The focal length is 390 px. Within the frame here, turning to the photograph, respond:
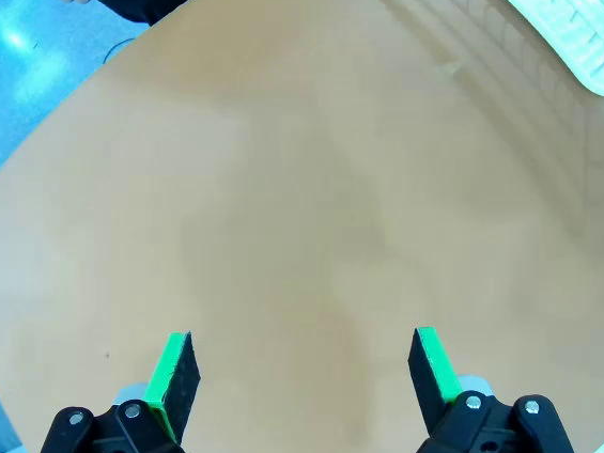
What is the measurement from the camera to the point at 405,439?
0.880ft

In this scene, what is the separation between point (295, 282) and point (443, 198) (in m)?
0.132

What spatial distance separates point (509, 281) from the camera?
0.902 ft

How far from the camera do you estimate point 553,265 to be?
27.2cm

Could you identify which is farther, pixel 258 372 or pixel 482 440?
pixel 258 372

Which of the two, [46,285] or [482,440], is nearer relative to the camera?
[482,440]

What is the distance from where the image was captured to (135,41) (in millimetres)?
342

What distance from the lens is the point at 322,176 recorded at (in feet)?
0.992

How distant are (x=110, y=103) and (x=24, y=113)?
4.626 feet

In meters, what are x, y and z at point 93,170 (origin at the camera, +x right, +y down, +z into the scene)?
(-0.197, -0.054, 0.328)

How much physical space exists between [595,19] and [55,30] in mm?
1882

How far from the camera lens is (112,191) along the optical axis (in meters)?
0.323

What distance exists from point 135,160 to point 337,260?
7.79 inches

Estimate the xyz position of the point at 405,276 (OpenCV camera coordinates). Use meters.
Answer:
(0.079, 0.037, 0.285)

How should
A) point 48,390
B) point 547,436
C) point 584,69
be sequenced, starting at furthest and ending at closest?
point 48,390 > point 584,69 > point 547,436

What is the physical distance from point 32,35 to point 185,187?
178.5 centimetres

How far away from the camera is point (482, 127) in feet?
0.960

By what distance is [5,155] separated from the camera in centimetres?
127.3

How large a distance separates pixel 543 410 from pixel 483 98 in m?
0.281

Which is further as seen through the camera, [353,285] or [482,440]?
[353,285]

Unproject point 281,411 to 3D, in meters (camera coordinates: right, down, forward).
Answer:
(-0.016, 0.146, 0.282)

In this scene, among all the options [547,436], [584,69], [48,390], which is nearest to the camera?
[547,436]

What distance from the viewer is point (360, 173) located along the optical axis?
0.299 meters
